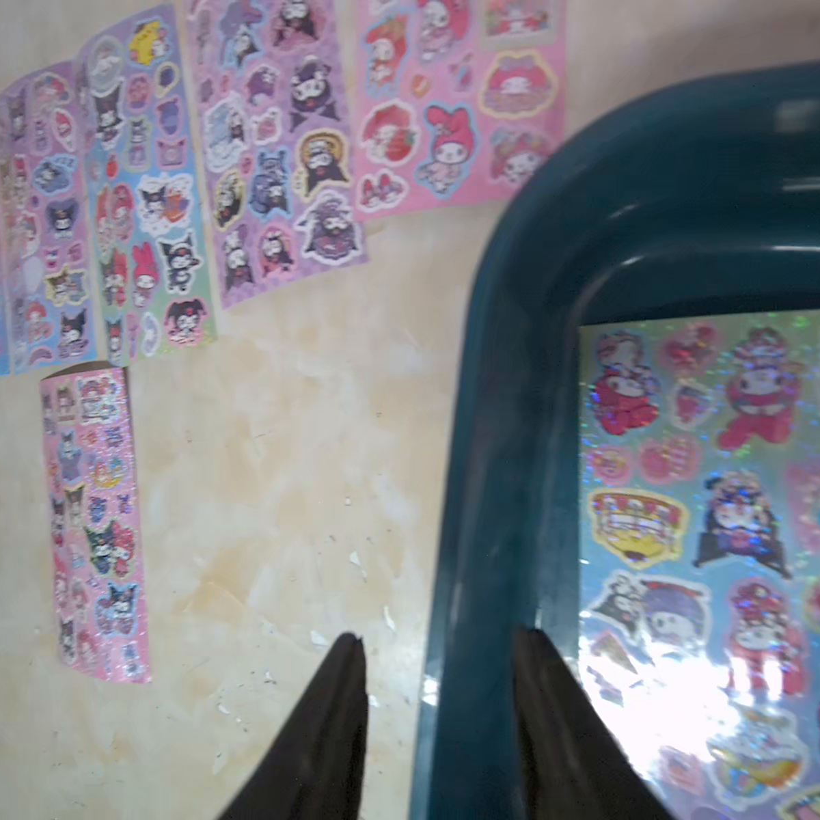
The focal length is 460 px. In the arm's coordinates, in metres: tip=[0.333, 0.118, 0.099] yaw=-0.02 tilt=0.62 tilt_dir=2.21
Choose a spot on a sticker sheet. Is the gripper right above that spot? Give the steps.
Sticker sheet: at (83, 400)
Going straight down, the gripper lands at: (488, 598)
Gap right in the picture ≈ -0.269 m
Gap up in the picture ≈ 0.049 m
Picture right, in the arm's axes = (cos(yaw), sin(yaw)) = (cos(-0.02), sin(-0.02)) = (1.000, -0.020)
Picture up, in the arm's axes = (-sin(yaw), cos(yaw)) = (0.020, 1.000)
Move = gap right × picture right + gap up × picture up = -0.269 × (1.000, -0.020) + 0.049 × (0.020, 1.000) = (-0.268, 0.054) m
Target = tip + move = (0.333, 0.118) + (-0.268, 0.054) = (0.065, 0.172) m
Length of the move = √((-0.268)² + 0.054²) = 0.273 m
Lined up (within 0.02 m)? 0.273 ≥ 0.02, so no
